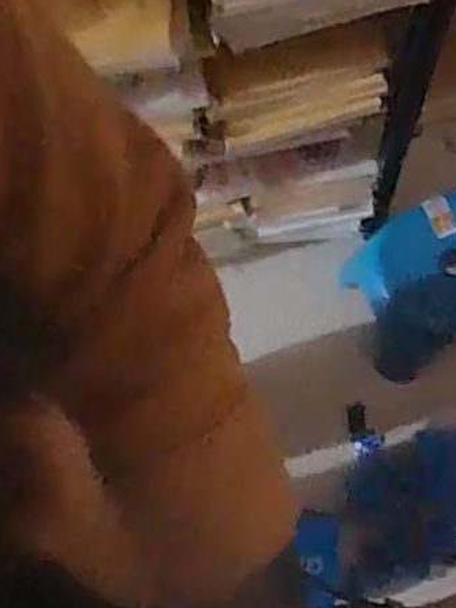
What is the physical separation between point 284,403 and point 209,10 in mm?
790

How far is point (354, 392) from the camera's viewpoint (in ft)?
4.119

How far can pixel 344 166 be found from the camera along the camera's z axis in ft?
3.373

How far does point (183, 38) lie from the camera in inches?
25.86

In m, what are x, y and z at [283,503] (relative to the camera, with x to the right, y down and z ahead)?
(0.093, 0.328, 1.239)

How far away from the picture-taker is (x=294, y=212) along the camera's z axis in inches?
42.75

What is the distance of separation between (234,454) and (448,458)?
356 mm

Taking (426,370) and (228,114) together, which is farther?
(426,370)

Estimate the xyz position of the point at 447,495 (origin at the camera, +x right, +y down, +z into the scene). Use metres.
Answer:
(0.341, 0.297, 1.148)

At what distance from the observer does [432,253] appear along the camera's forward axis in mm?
1131

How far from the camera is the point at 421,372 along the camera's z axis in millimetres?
1215

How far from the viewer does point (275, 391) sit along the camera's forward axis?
1289 millimetres

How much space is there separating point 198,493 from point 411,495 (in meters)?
0.355

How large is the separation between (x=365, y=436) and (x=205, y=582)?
13.58 inches

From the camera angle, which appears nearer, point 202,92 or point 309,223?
point 202,92

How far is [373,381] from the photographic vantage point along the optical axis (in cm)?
124.5

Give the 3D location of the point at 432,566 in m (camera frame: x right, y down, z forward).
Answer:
(0.316, 0.407, 1.143)

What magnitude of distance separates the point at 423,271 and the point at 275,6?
0.621 meters

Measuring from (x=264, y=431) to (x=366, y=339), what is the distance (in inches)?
9.21

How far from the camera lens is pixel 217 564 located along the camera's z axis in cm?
119.8

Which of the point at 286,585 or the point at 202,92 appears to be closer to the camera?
the point at 202,92

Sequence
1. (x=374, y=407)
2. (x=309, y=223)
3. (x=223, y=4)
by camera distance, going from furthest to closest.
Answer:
(x=374, y=407)
(x=309, y=223)
(x=223, y=4)

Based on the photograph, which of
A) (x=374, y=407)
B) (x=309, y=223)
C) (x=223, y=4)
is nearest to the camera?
(x=223, y=4)
